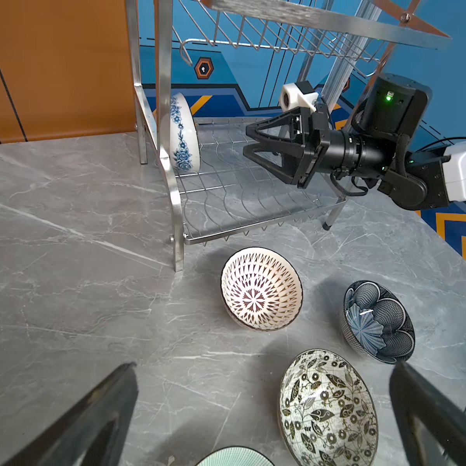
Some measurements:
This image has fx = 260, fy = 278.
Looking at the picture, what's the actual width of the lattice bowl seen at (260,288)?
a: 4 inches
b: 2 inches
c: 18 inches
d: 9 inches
a
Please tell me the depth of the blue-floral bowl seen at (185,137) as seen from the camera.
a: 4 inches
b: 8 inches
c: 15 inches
c
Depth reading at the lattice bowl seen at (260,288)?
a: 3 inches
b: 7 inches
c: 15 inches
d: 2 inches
c
